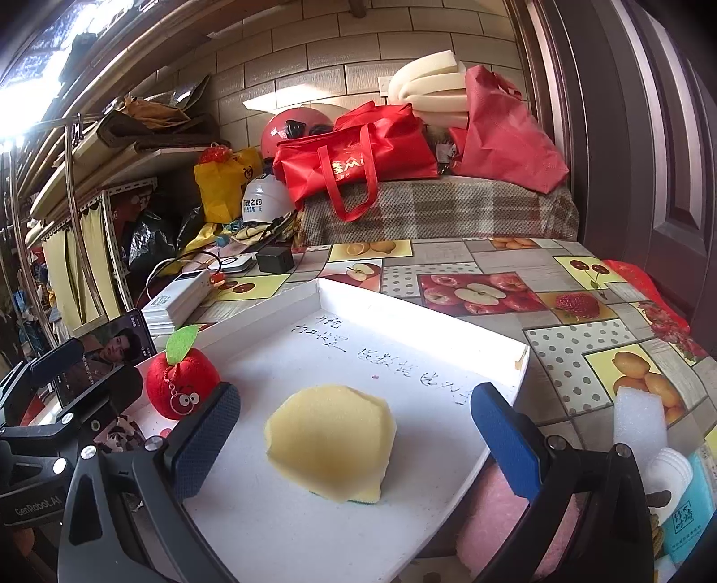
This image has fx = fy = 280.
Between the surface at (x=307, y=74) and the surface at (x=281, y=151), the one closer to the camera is the surface at (x=281, y=151).
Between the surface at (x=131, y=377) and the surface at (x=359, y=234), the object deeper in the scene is the surface at (x=359, y=234).
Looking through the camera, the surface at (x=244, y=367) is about 0.255 meters away.
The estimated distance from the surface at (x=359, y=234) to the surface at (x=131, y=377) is 0.645 meters.
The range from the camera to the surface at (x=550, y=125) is 0.538 meters.
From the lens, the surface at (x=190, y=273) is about 0.437 meters away.
